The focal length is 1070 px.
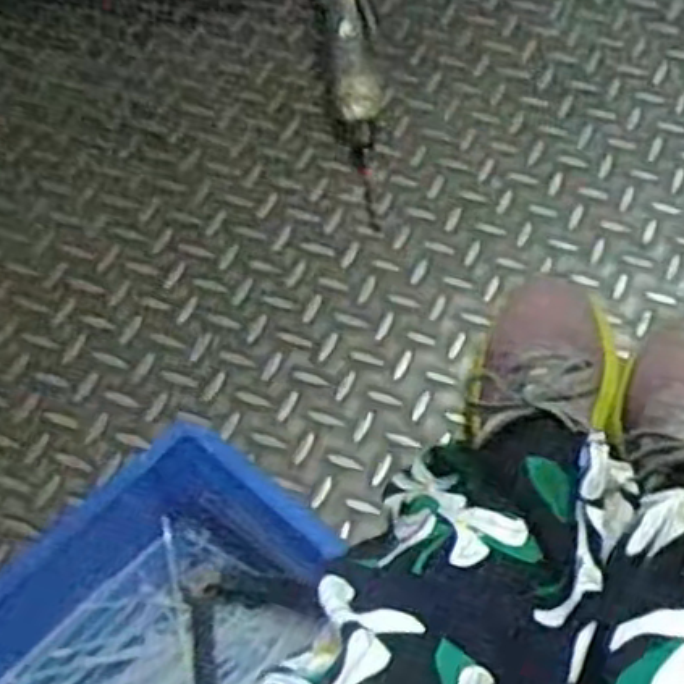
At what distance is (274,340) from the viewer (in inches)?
34.03

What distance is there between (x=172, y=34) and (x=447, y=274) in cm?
36.3

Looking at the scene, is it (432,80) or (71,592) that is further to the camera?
(432,80)

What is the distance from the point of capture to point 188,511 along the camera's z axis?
75.9cm

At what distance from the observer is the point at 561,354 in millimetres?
696

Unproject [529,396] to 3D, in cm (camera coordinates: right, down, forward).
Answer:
(12.1, 3.6, 68.6)

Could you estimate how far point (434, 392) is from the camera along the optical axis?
82.9 centimetres

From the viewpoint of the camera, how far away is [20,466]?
0.83 metres

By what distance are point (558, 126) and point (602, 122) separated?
3.9cm

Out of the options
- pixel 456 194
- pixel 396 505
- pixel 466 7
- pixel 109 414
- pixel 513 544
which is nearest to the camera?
pixel 513 544

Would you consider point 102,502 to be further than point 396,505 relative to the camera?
Yes

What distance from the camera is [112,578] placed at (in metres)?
0.75

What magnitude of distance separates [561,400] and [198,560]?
28.3 centimetres

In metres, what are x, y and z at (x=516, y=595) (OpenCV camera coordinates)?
(0.094, 0.136, 0.564)

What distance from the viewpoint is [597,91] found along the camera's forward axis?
0.97 metres

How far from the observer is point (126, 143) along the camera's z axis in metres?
1.05

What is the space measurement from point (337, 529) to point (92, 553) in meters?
0.17

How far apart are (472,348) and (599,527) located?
276 mm

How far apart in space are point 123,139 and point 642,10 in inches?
20.15

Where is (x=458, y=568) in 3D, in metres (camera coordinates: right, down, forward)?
(0.059, 0.114, 0.532)

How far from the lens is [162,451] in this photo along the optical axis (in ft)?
2.38

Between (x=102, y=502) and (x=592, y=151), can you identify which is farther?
(x=592, y=151)

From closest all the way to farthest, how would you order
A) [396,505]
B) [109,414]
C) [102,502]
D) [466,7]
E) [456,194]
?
[396,505] → [102,502] → [109,414] → [456,194] → [466,7]
